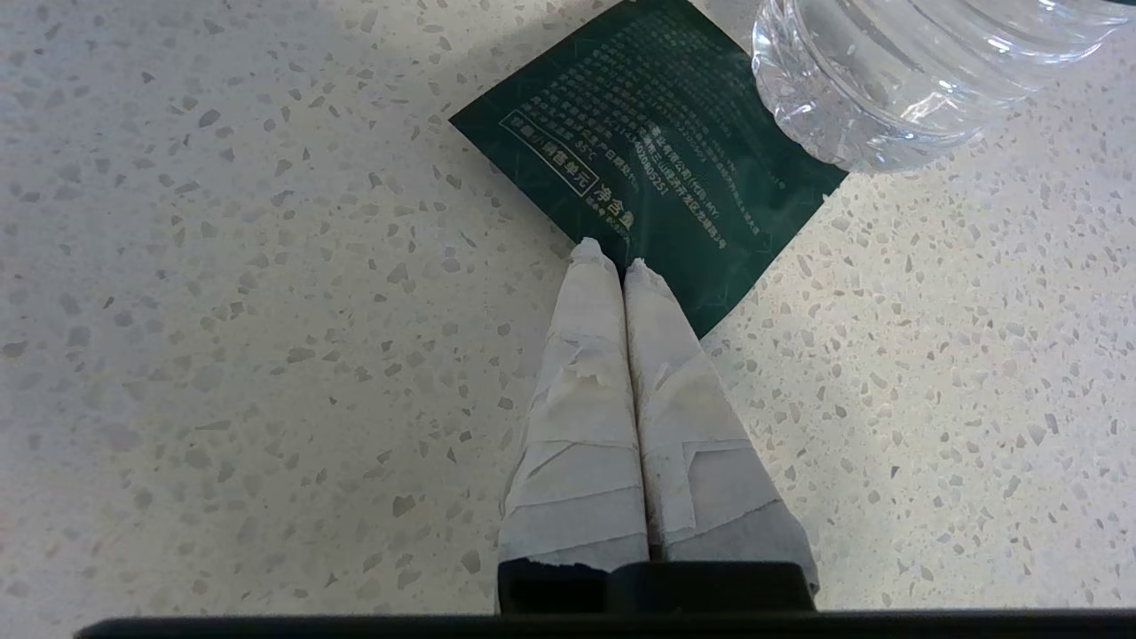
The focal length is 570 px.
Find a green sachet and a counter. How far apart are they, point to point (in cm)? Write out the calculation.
Green sachet: pixel (647, 169), depth: about 13.2 cm
Counter: pixel (223, 311), depth: about 10.9 cm
Offset in the image plane: about 9.1 cm
Depth offset = 13.2 - 10.9 = 2.3 cm
Total distance = sqrt(offset in the image plane^2 + depth offset^2) = sqrt(9.1^2 + 2.3^2) = 9.4 cm
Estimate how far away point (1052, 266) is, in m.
0.163
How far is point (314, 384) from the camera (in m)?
0.109
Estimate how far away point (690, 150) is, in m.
0.137
